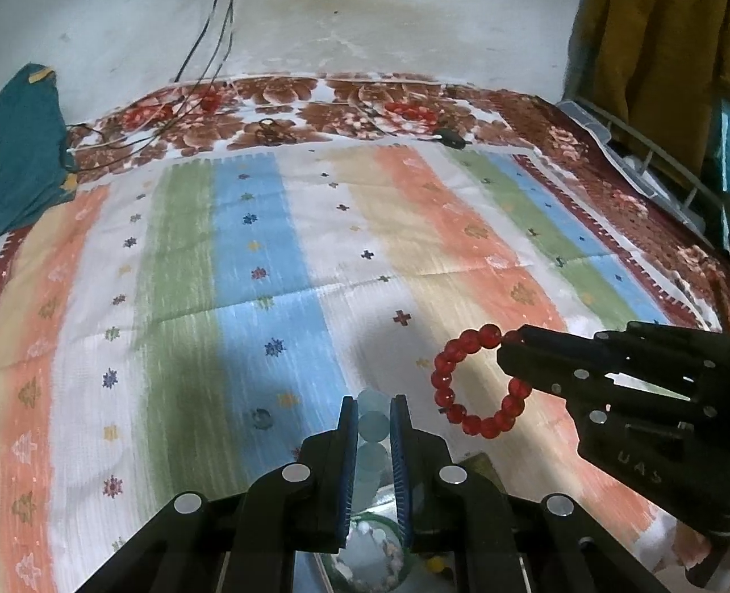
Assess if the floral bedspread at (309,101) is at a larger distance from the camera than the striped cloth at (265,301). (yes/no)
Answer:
yes
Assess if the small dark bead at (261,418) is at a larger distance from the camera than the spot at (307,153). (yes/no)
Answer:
no
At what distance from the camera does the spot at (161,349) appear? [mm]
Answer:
321
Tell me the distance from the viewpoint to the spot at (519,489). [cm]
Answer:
26.2
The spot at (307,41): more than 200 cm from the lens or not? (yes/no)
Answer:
no
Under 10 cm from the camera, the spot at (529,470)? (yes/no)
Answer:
no
